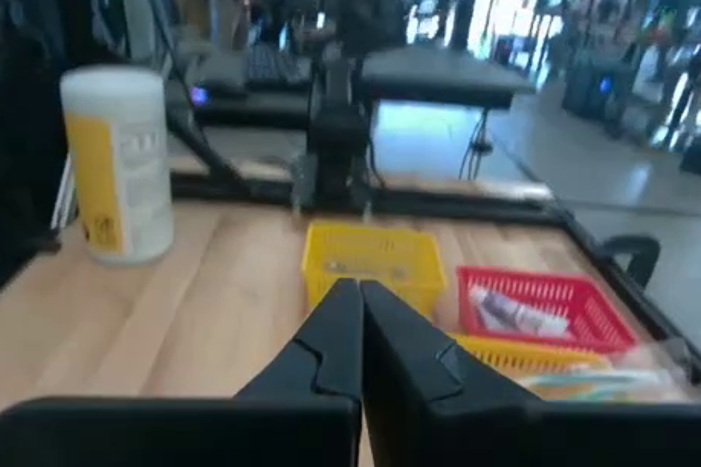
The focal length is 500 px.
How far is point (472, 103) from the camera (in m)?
1.07
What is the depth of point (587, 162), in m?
3.64
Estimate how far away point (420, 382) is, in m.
0.06
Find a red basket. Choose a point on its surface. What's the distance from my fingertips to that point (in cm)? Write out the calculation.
Where the fingertips would meet: pixel (365, 297), depth ≈ 10.9 cm
Red basket: pixel (568, 296), depth ≈ 54.5 cm
Ahead = object depth − fingertip depth = 54.5 − 10.9 = 43.6 cm
Right of the fingertips ≈ 26.7 cm
Down from the fingertips ≈ 7.4 cm
Straight-line distance = √(ahead² + right² + down²) = √(43.6² + 26.7² + 7.4²) = 51.7 cm
